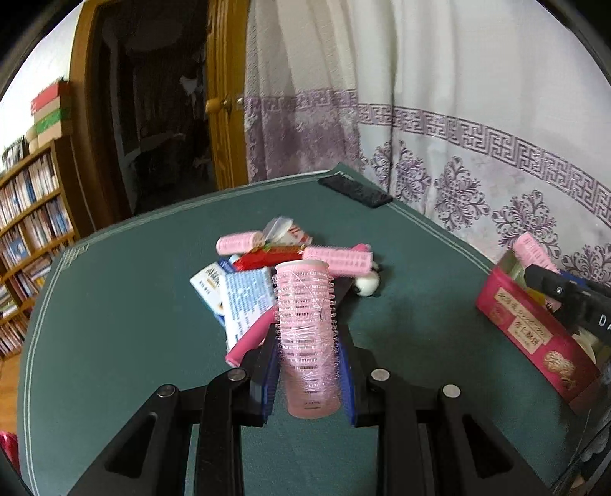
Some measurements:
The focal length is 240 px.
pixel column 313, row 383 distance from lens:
9cm
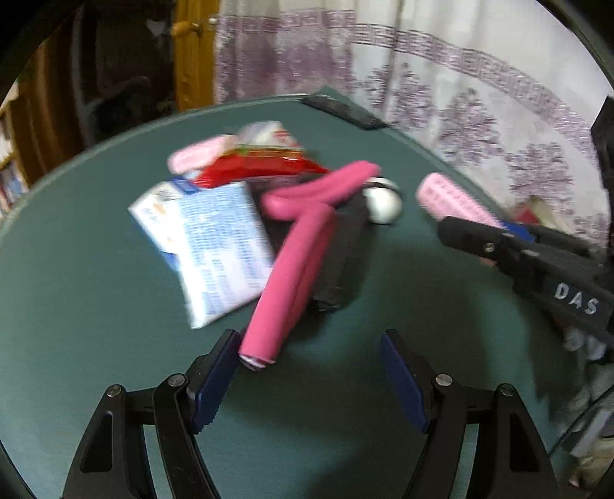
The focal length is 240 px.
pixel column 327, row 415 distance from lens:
10cm
